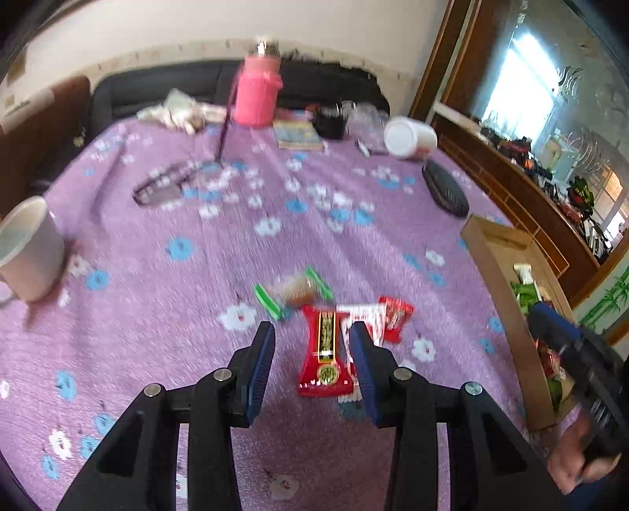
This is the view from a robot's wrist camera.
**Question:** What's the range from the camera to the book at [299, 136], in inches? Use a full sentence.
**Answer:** The distance from the camera to the book at [299, 136] is 15.4 inches.

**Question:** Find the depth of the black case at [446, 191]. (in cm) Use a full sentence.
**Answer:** From the viewpoint of this photo, the black case at [446, 191] is 33.0 centimetres away.

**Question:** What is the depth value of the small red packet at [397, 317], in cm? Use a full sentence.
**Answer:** Seen from the camera, the small red packet at [397, 317] lies at a depth of 17.8 centimetres.

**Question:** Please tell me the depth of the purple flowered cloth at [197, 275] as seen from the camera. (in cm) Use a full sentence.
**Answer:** The range from the camera to the purple flowered cloth at [197, 275] is 17.9 centimetres.

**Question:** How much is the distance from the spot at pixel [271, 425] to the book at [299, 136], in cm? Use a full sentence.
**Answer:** Measured point to point, the spot at pixel [271, 425] and the book at [299, 136] are 42.5 centimetres apart.

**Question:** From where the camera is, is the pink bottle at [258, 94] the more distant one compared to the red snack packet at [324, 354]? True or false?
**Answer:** True

